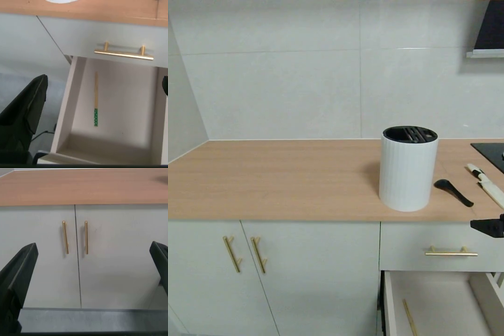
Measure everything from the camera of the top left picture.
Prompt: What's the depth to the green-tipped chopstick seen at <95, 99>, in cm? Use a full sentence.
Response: The green-tipped chopstick seen at <95, 99> lies at roughly 65.3 centimetres from the camera.

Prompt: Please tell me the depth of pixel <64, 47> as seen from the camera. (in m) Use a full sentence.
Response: Measured from the camera, pixel <64, 47> is 0.423 metres away.

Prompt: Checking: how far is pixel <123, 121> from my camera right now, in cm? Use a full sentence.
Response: The z-distance from the camera to pixel <123, 121> is 61.1 centimetres.

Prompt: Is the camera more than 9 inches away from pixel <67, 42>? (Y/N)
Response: Y.

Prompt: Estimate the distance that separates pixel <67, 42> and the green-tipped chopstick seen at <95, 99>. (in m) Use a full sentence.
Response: Measured in 3D, the distance from pixel <67, 42> to the green-tipped chopstick seen at <95, 99> is 0.328 metres.

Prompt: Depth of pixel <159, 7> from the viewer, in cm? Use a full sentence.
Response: Looking through the camera, pixel <159, 7> is about 27.3 centimetres away.

